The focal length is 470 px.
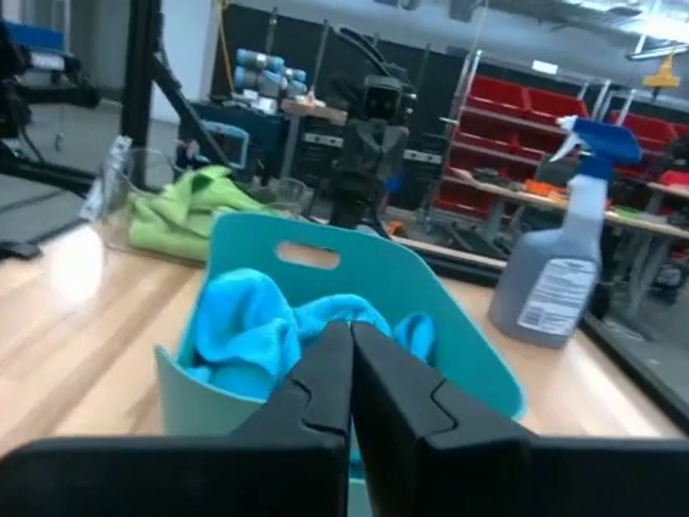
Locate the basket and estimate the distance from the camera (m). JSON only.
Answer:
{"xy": [274, 259], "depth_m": 0.437}

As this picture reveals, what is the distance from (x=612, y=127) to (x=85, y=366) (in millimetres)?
587

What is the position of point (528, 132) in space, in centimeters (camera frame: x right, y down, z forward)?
(142.3, -97.8, 375.2)

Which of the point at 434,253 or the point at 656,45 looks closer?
the point at 434,253

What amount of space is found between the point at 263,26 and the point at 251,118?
1.43m

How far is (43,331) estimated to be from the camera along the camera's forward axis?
1.234 feet

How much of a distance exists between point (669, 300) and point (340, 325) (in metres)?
4.44

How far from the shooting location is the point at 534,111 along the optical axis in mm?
3701

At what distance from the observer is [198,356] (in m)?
0.32

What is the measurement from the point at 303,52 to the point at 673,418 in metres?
3.63

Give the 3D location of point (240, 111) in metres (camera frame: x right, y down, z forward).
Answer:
(-0.570, -0.799, 2.496)

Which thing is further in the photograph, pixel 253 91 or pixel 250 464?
pixel 253 91

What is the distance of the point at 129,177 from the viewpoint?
0.68 metres

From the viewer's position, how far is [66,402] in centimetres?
31.0

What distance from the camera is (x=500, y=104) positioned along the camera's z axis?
12.166 feet

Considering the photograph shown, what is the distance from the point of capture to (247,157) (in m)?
2.61

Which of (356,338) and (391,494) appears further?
(356,338)

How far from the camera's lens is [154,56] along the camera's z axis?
0.66 m
